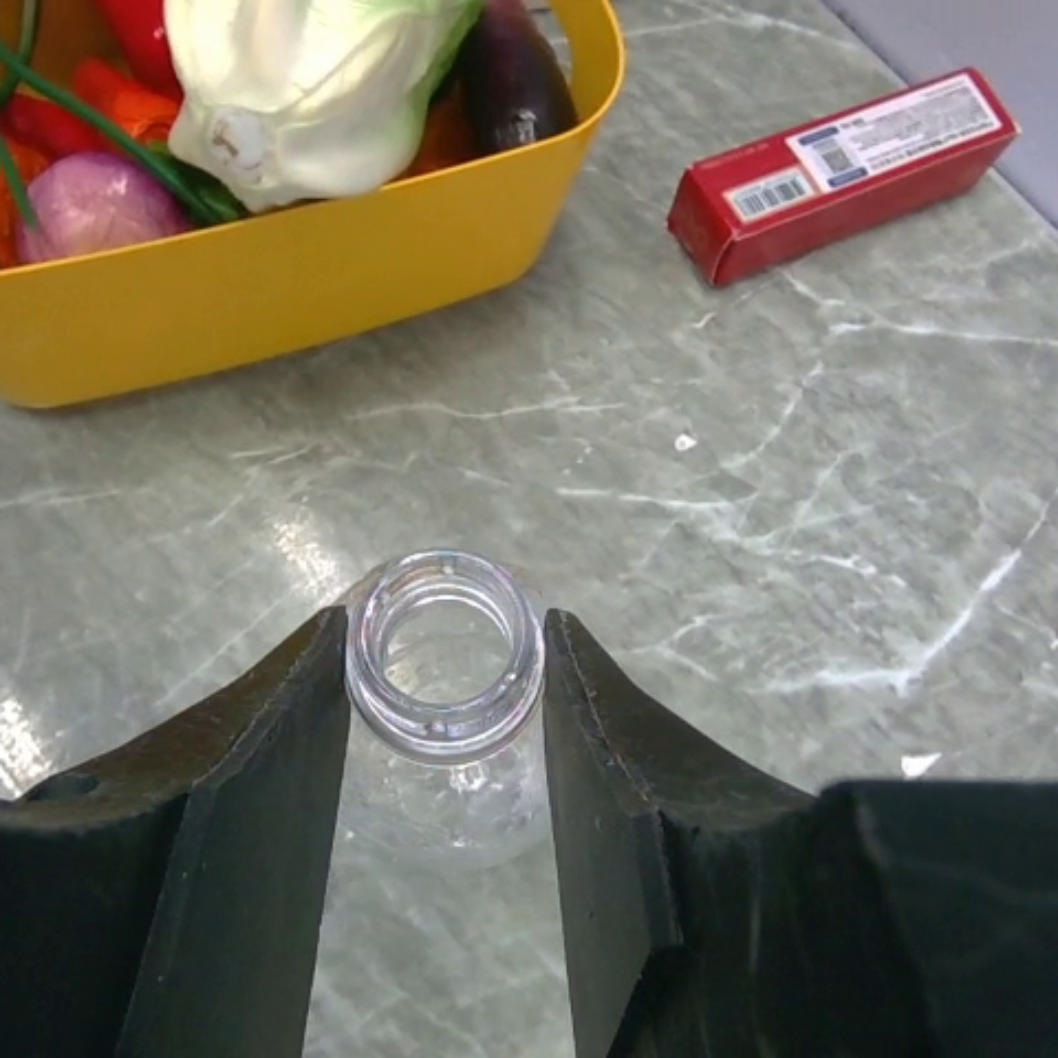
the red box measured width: 6 centimetres.
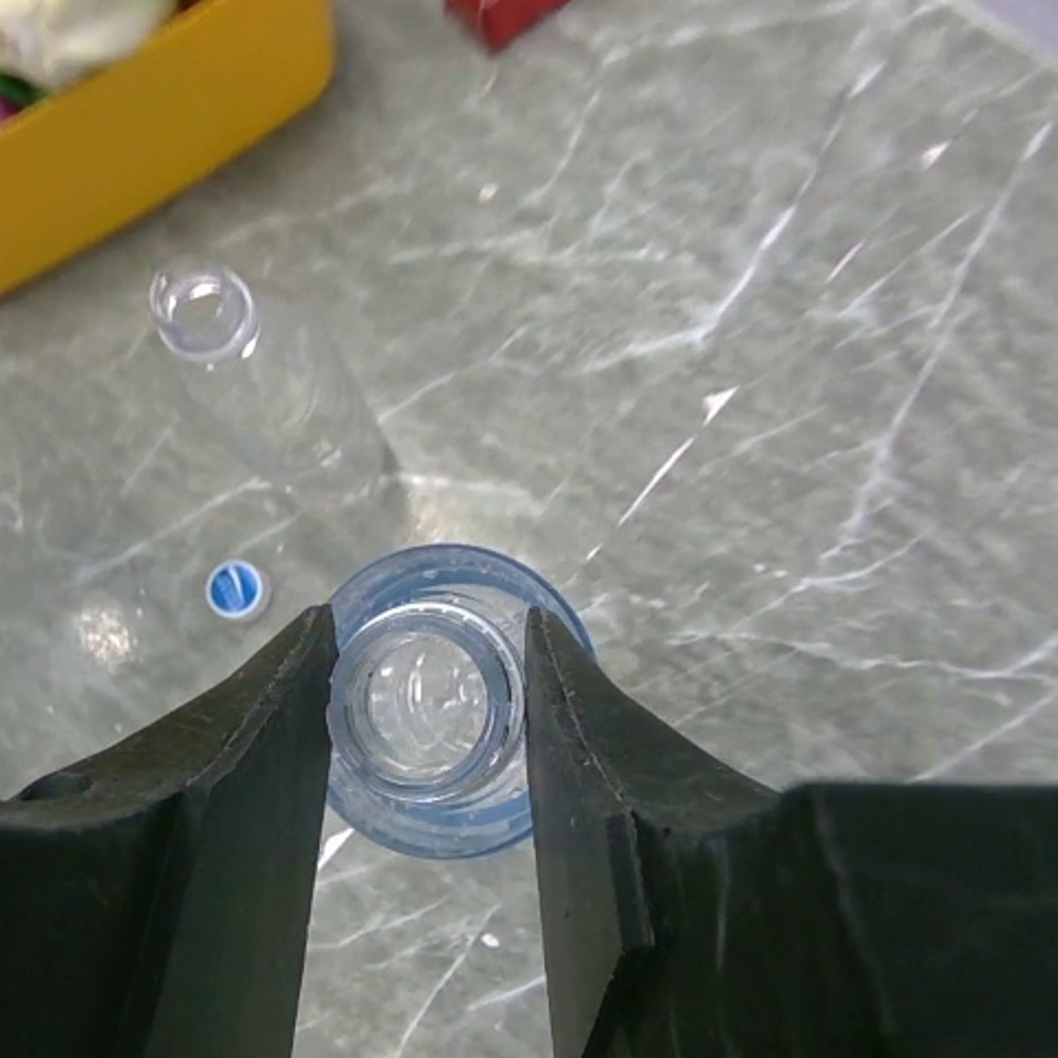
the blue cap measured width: 3 centimetres.
